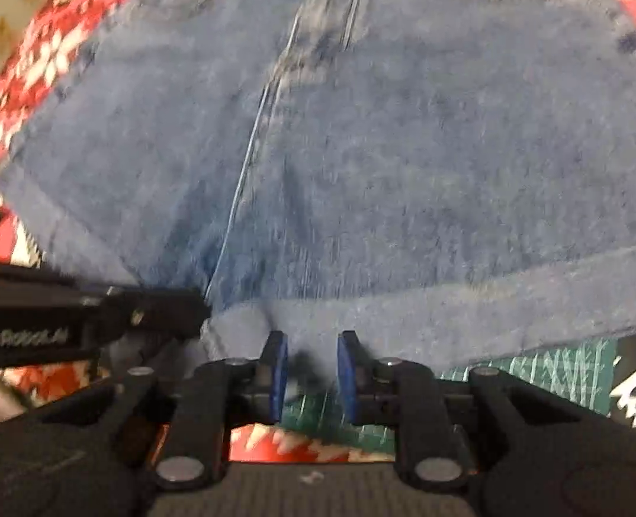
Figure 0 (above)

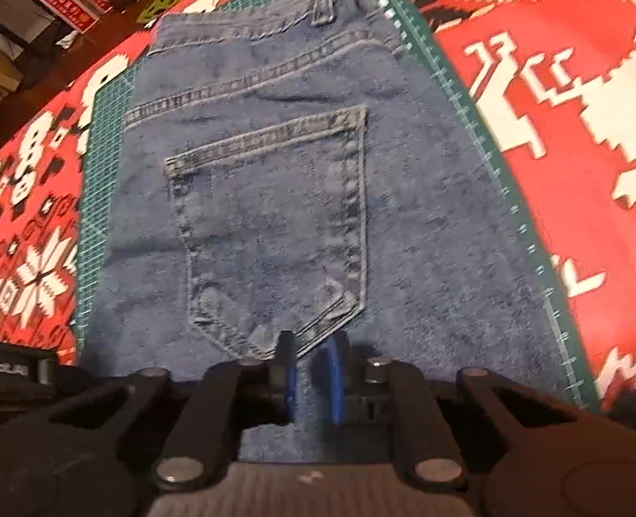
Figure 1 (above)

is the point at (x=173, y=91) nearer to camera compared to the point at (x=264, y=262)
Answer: No.
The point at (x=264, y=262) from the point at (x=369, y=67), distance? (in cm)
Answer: Approx. 11.2 centimetres.
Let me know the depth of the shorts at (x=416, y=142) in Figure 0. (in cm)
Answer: Approx. 21.4 centimetres.
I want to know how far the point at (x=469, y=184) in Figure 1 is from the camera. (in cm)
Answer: Approx. 18.3 centimetres.
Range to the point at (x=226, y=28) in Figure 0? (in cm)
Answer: Approx. 28.1 centimetres.
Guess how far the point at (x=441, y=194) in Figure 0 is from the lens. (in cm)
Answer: Approx. 20.3 centimetres.
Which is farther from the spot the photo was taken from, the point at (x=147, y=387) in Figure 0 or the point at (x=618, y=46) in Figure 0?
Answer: The point at (x=618, y=46) in Figure 0.
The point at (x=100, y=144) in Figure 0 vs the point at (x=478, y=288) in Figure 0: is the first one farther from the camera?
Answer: Yes.
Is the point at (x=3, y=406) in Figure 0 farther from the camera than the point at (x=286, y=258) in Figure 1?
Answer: Yes.
